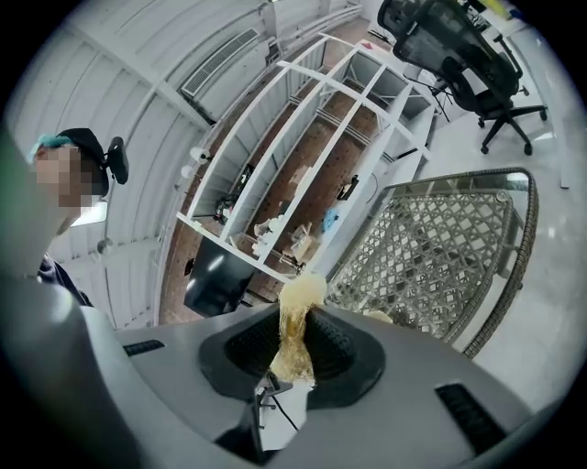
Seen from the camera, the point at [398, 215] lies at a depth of 43 centimetres.
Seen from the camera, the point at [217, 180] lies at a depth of 126 centimetres.
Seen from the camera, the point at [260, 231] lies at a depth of 131 centimetres.
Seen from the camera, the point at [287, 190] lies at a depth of 167 centimetres.
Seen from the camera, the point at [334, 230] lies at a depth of 112 centimetres.
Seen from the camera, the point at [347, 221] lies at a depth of 168 centimetres.
